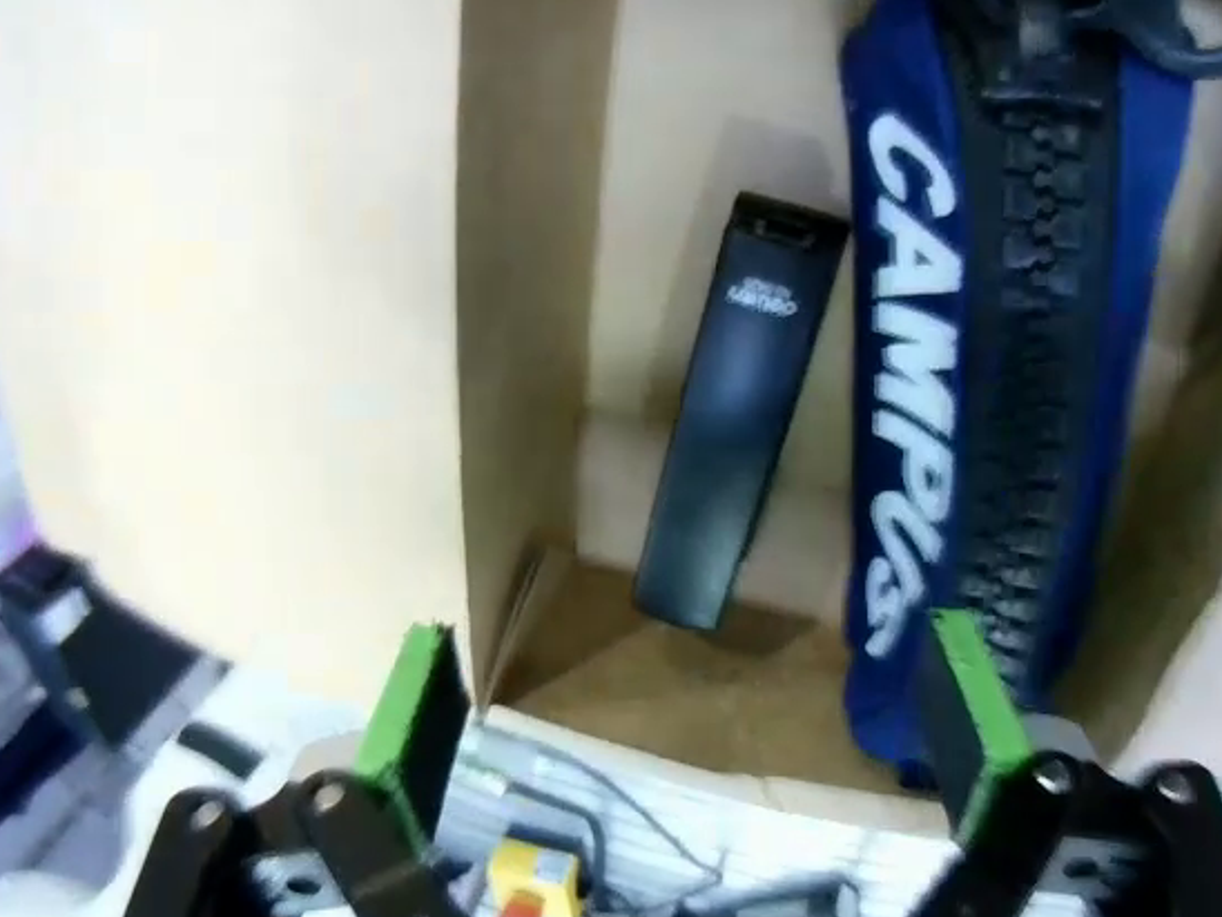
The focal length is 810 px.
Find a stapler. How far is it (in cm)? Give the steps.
Pixel: (739, 409)
Opposite edges: (681, 398), (788, 430)
Span in the image = √((788 − 681)² + (430 − 398)²) = 112 px
True span ≈ 3.0 cm
Depth = focal length × true span ÷ span in the image = 810 × 3.0 ÷ 112 = 21.7 cm
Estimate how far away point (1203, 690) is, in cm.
25.3
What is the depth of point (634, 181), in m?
0.223
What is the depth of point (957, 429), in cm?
14.4
